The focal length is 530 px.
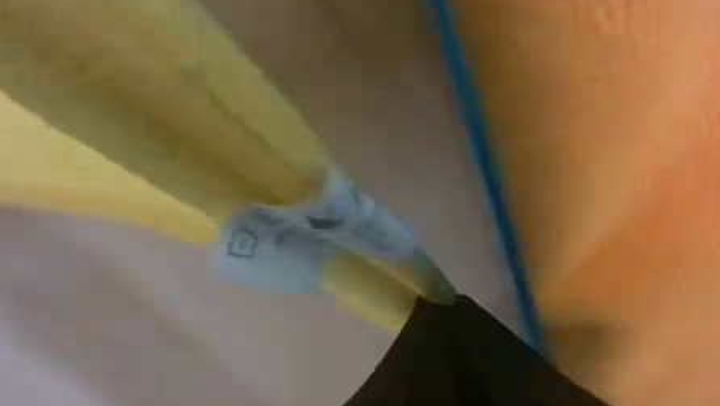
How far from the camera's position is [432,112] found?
0.135 m

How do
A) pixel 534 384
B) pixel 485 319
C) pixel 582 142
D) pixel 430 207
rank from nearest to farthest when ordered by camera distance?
1. pixel 534 384
2. pixel 485 319
3. pixel 582 142
4. pixel 430 207

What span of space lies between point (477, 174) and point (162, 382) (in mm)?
117

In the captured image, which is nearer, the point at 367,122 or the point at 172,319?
the point at 367,122

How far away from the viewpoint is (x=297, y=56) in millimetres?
129

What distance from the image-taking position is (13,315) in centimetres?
15.7

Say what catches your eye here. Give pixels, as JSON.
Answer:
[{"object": "white label", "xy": [294, 239]}]

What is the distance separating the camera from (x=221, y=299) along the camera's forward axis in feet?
0.507

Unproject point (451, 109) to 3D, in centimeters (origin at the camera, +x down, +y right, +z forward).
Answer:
(-2.4, 2.3, 13.4)

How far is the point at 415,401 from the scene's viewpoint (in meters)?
0.062

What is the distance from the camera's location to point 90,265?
0.491ft

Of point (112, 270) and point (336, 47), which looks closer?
point (336, 47)

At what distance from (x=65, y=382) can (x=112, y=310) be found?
33mm

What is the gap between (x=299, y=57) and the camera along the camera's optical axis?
0.129 m

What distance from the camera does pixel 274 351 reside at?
16.2 cm

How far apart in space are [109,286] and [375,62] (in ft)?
0.321

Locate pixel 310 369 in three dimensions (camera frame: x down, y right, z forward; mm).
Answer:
(53, -15, 165)
